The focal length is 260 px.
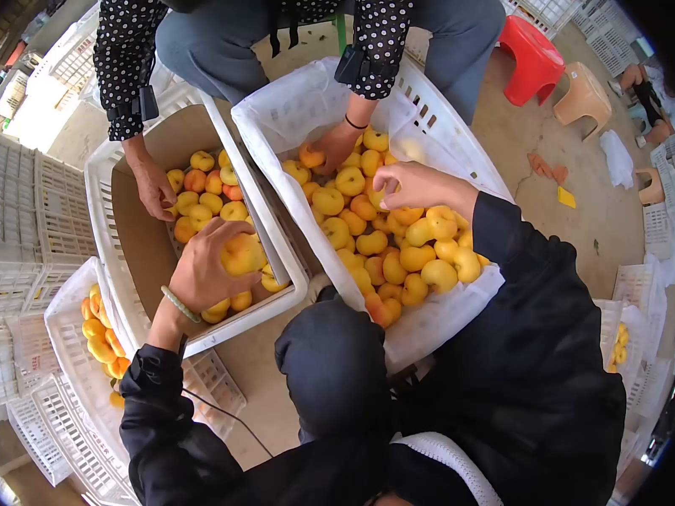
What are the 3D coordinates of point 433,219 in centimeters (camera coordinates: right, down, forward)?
(18.9, -6.6, 48.2)

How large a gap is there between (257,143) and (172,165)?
17.97 inches

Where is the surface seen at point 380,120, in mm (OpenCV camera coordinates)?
(121, -357, 626)

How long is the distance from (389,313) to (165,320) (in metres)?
0.37

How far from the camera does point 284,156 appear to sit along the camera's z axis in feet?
2.00

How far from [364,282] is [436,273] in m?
0.14

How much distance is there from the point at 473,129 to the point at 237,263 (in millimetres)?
847

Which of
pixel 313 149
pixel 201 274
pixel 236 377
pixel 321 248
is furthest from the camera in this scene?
pixel 236 377

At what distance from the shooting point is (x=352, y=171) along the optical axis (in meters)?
0.59

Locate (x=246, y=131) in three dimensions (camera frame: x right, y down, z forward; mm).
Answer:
(-143, -198, 366)

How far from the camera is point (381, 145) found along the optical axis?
0.59 m

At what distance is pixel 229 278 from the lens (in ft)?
0.87

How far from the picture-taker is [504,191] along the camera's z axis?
1.237 ft

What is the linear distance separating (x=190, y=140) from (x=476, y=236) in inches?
29.49

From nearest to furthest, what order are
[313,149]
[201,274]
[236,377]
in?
[201,274] < [313,149] < [236,377]

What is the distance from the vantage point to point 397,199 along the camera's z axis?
1.068ft

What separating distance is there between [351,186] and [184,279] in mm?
451

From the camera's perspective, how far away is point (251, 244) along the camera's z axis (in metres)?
0.30

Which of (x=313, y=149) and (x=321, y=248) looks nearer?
(x=321, y=248)

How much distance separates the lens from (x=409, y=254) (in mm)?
534

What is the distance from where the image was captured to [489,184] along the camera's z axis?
40.2cm

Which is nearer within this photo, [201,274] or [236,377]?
[201,274]
